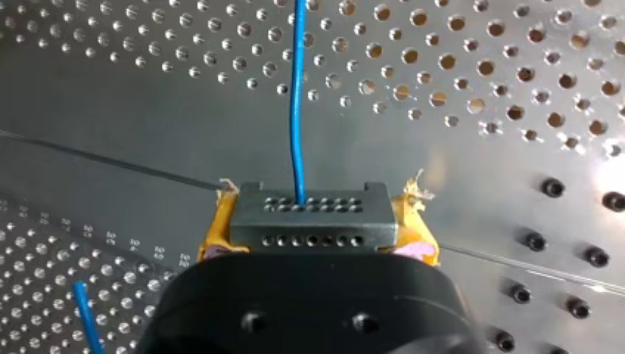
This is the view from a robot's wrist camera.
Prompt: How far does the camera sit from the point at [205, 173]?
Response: 29.0 centimeters or so.

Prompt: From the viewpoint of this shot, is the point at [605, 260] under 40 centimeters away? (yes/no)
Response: yes

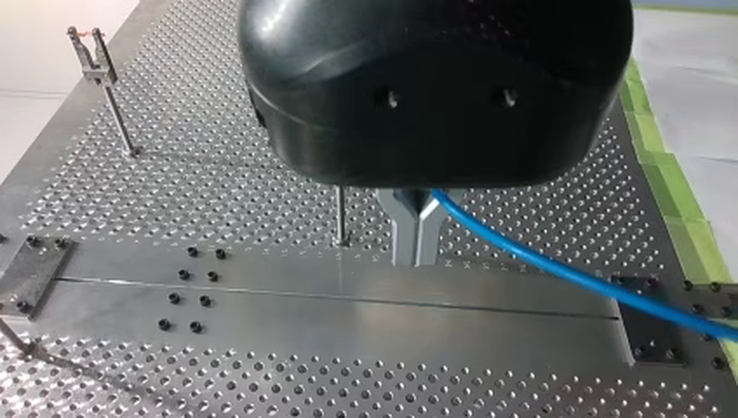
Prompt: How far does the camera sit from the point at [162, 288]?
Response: 54.3 centimeters or so.

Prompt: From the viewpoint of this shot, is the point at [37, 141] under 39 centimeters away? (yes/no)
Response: no

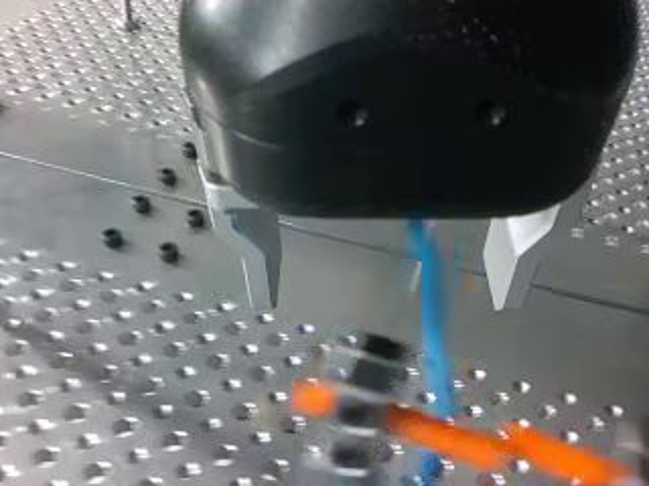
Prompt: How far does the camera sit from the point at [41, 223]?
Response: 32.2 centimeters or so.

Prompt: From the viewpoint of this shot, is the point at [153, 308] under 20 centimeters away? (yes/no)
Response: no

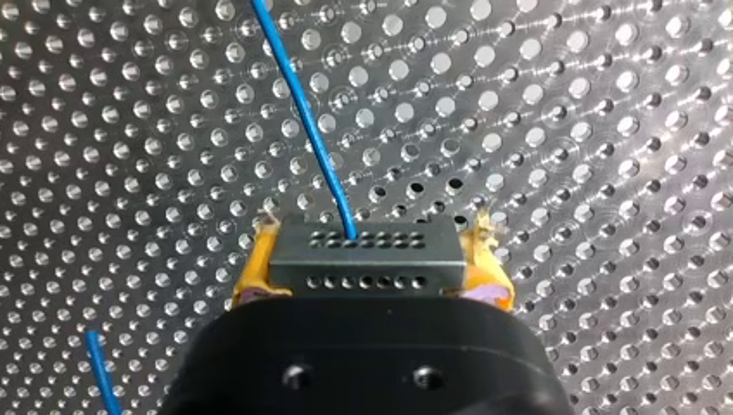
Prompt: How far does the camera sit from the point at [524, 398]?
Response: 7.0 centimeters or so.

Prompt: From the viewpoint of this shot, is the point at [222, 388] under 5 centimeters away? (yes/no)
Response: no

